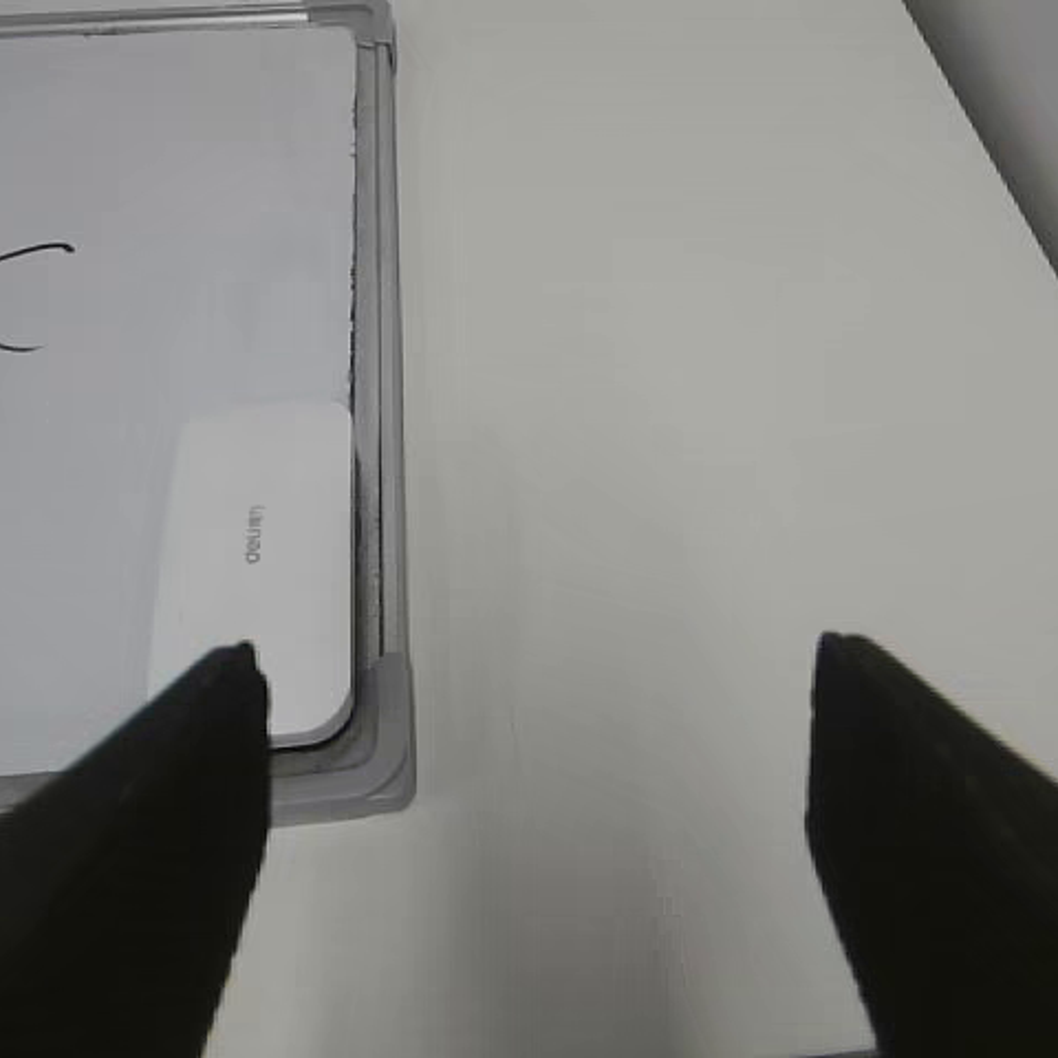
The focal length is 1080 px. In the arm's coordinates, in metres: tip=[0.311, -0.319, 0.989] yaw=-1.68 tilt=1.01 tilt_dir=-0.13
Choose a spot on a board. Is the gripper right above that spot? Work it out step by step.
Board: pixel (256, 243)
Where the gripper would land: (500, 1011)
Offset right in the picture: about -0.107 m
Offset up in the picture: about 0.310 m
Picture right, in the arm's axes = (cos(yaw), sin(yaw)) = (cos(-1.68), sin(-1.68)) = (-0.109, -0.994)
Picture up, in the arm's axes = (-sin(yaw), cos(yaw)) = (0.994, -0.109)
Move = offset right * picture right + offset up * picture up = -0.107 * (-0.109, -0.994) + 0.310 * (0.994, -0.109) = (0.320, 0.073) m
Goal = tip + move = (0.311, -0.319) + (0.320, 0.073) = (0.631, -0.246) m
Length of the move = sqrt(0.320^2 + 0.073^2) = 0.328 m
Lined up (within 0.02 m)? 0.328 >= 0.02, so no
